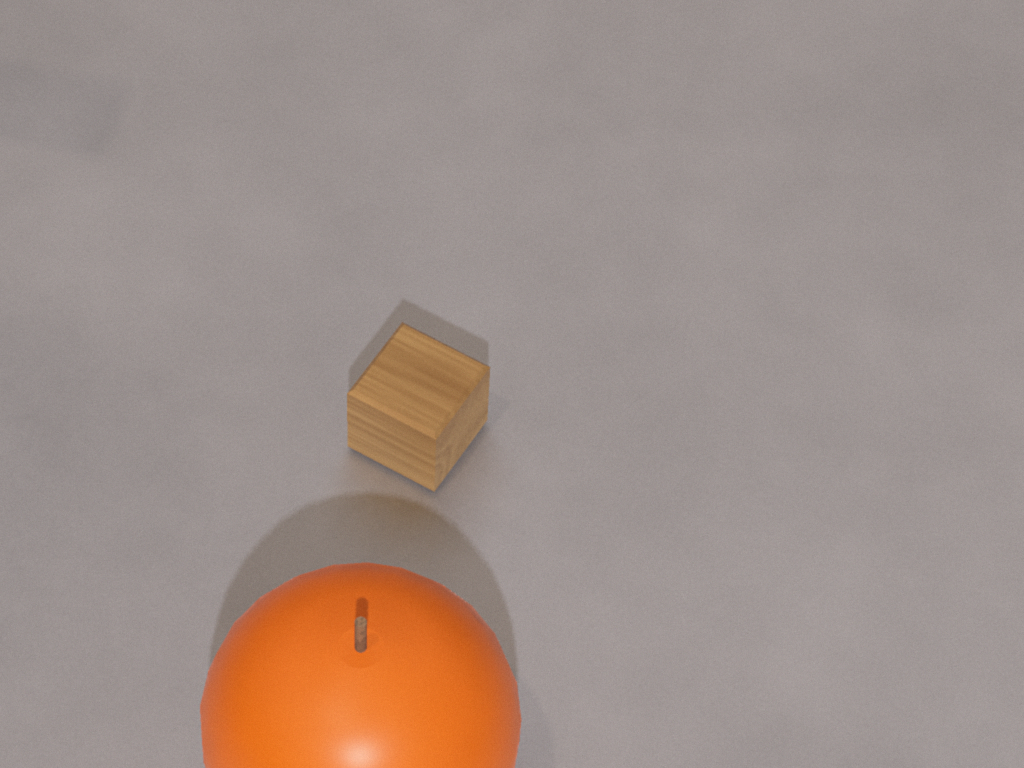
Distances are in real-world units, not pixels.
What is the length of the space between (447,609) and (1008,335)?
18.6cm

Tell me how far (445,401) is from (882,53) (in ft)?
0.56

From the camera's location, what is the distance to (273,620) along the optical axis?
704 mm

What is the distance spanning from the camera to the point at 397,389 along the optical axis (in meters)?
0.78

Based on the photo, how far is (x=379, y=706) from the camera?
0.69 metres

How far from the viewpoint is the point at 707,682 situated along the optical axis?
0.77 meters

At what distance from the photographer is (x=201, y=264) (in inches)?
32.56

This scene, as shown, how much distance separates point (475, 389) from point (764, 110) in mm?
128

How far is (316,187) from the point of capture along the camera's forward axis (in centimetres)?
84.2

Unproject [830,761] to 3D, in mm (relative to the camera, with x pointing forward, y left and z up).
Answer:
(755, -71, -84)

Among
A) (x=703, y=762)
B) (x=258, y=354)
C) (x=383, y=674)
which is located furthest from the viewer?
(x=258, y=354)

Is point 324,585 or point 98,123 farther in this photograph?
point 98,123

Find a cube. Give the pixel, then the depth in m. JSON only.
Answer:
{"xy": [418, 406], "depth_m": 0.776}

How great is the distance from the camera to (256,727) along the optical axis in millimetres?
694

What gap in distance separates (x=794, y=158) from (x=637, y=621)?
142 millimetres

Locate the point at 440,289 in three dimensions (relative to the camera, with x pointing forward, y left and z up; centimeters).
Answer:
(82.5, 1.7, 2.3)

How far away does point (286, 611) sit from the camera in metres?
0.70

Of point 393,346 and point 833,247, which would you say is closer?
point 393,346
